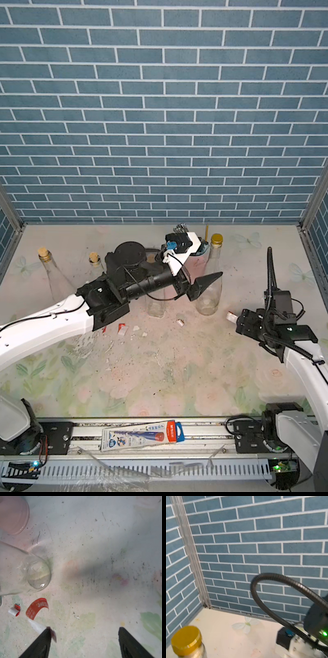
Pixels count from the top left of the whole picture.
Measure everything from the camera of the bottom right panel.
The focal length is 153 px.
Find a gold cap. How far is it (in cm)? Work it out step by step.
Position in the image: (186, 640)
Edge pixels: (178, 630), (194, 651)
Size in the image = sqrt((194 - 178)^2 + (651 - 630)^2) = 26 px
Real size: about 2.7 cm
Depth = focal length * real size / size in the image = 153 * 2.7 / 26 = 15.9 cm
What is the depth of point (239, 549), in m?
0.60
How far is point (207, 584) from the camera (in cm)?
78.1
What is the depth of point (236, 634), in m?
0.60
